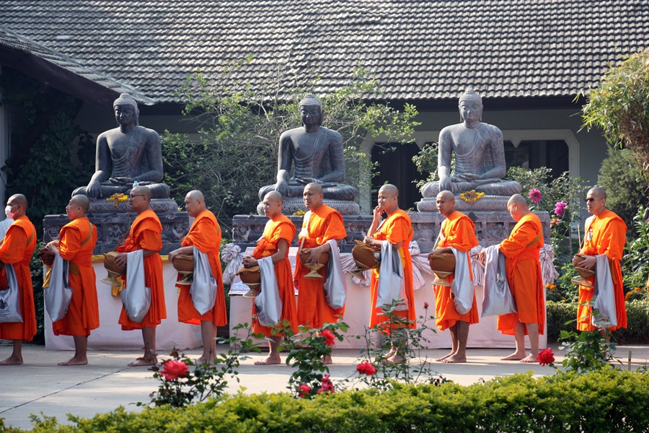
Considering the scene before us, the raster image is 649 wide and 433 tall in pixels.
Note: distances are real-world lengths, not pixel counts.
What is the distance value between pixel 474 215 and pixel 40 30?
16.6 meters

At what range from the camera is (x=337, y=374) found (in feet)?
50.9

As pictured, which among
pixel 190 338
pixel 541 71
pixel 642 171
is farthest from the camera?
pixel 541 71

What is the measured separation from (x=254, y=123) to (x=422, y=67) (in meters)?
5.16

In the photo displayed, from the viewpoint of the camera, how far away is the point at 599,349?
37.0ft

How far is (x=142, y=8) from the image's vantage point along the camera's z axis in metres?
36.2

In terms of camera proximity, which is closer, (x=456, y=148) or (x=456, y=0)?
(x=456, y=148)

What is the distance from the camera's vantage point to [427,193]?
20000 mm

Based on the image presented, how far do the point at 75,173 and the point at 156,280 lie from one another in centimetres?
1299

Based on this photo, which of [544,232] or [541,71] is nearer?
[544,232]

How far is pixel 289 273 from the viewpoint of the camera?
671 inches

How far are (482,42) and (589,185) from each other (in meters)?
3.41

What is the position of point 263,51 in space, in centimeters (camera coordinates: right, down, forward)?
(-113, -305, 3319)

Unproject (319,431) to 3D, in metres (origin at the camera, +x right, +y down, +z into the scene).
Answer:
(-0.02, 1.08, 9.02)

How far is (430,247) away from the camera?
64.1 feet

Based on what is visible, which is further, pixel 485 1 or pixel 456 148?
pixel 485 1

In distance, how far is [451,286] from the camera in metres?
17.0

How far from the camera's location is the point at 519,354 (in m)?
17.3

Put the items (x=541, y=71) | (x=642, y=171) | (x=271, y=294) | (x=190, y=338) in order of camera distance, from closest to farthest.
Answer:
(x=271, y=294)
(x=190, y=338)
(x=642, y=171)
(x=541, y=71)

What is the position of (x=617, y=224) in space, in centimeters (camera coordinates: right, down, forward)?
(278, 7, 1703)

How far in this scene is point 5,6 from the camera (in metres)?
35.4

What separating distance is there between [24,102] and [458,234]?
13.5 m

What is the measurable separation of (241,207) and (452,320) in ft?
42.4
